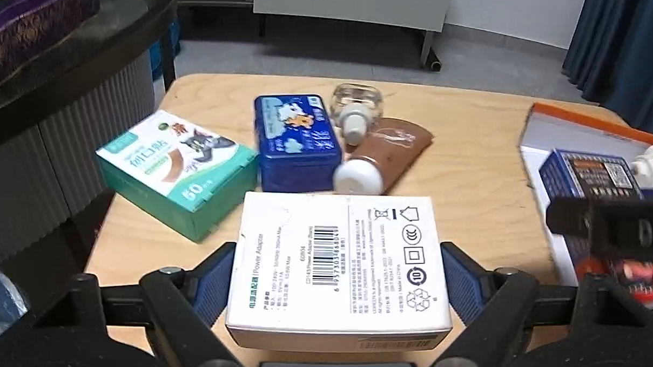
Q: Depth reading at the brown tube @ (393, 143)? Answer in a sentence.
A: From the look of it, the brown tube @ (393, 143) is 30 cm from the camera.
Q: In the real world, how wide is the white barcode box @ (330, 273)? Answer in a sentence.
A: The white barcode box @ (330, 273) has a width of 7 cm.
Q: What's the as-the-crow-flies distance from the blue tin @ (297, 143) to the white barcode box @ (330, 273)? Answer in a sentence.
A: The vector from the blue tin @ (297, 143) to the white barcode box @ (330, 273) has a length of 16 cm.
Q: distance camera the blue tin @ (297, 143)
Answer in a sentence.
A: The blue tin @ (297, 143) sits 28 cm from the camera.
